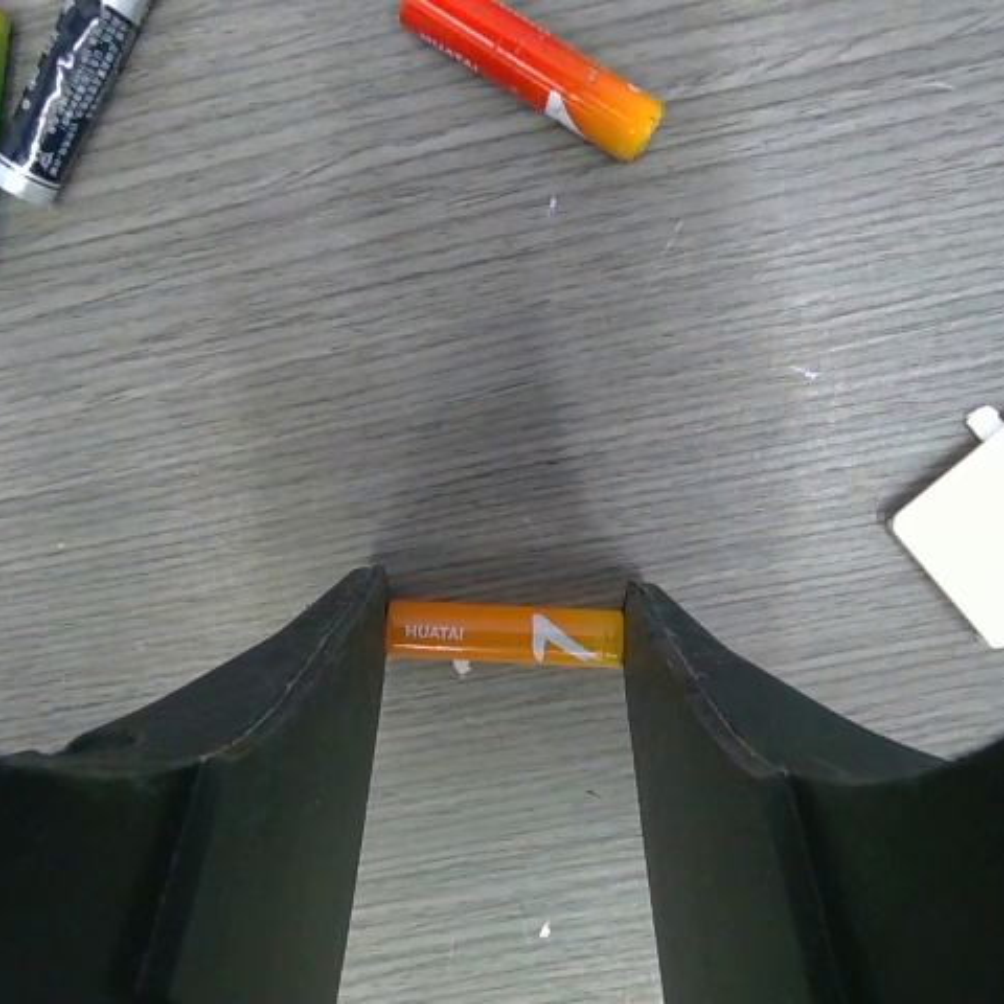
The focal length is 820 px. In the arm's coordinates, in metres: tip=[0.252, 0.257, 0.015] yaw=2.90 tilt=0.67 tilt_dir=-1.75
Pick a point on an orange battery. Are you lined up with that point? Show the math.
Orange battery: pixel (555, 636)
Going straight down, the gripper lands at: (504, 599)
Gap right in the image ≈ 0.009 m
Gap up in the image ≈ -0.005 m
Image right, in the arm's axes = (cos(yaw), sin(yaw)) = (cos(2.90), sin(2.90)) = (-0.971, 0.239)
Image up, in the arm's axes = (-sin(yaw), cos(yaw)) = (-0.239, -0.971)
Move = gap right × image right + gap up × image up = 0.009 × (-0.971, 0.239) + (-0.005) × (-0.239, -0.971) = (-0.008, 0.007) m
New position = tip + move = (0.252, 0.257) + (-0.008, 0.007) = (0.244, 0.264) m
Length of the move = √((-0.008)² + 0.007²) = 0.011 m
Lined up (within 0.02 m)? 0.011 < 0.02, so yes
